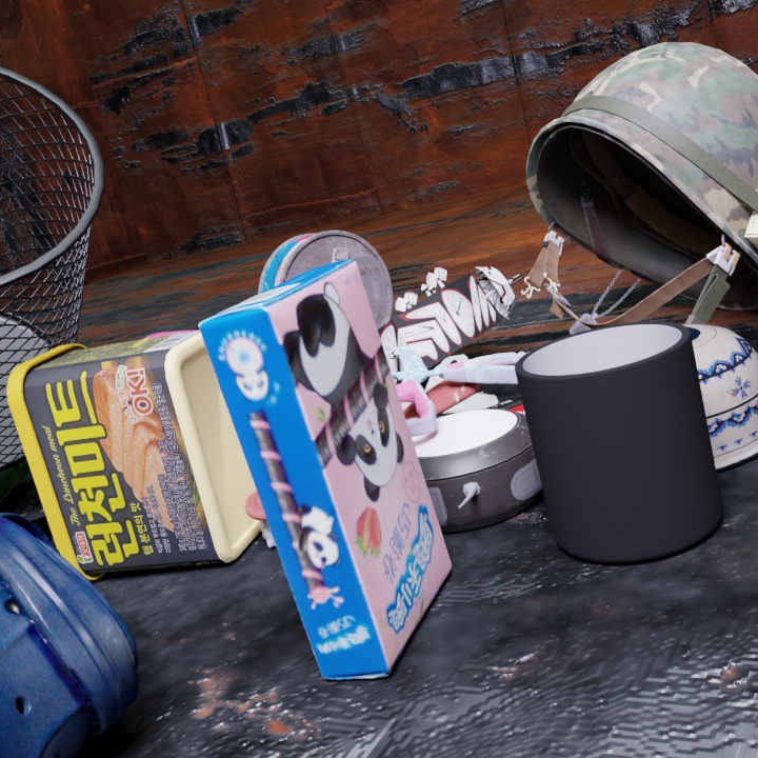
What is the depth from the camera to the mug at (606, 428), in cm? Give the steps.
Opposite edges: (598, 329), (642, 561)
Real size across the line of sight ≈ 11.2 cm
Size in pixels = √((642 - 598)² + (561 - 329)²) = 236 px
Focal length ≈ 970 px
Depth = focal length · real size / size in pixels = 970 · 11.2 / 236 = 46.0 cm
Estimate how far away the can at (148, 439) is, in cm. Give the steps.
Opposite edges: (100, 345), (174, 567)
Real size across the line of sight ≈ 13.3 cm
Size in pixels = √((174 - 100)² + (567 - 345)²) = 234 px
Depth = focal length · real size / size in pixels = 970 · 13.3 / 234 = 55.1 cm
